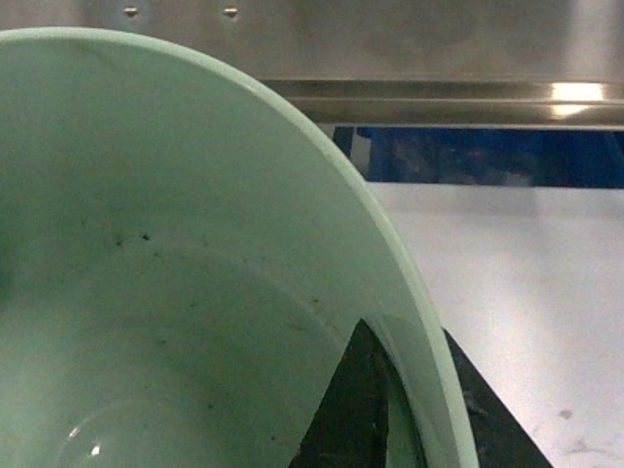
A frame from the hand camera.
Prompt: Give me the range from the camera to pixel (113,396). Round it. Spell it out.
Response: five inches

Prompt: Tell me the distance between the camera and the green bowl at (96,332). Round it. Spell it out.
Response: five inches

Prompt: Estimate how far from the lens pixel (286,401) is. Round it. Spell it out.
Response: four inches

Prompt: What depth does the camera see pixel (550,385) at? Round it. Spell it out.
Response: fourteen inches

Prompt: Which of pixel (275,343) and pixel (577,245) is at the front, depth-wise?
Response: pixel (275,343)

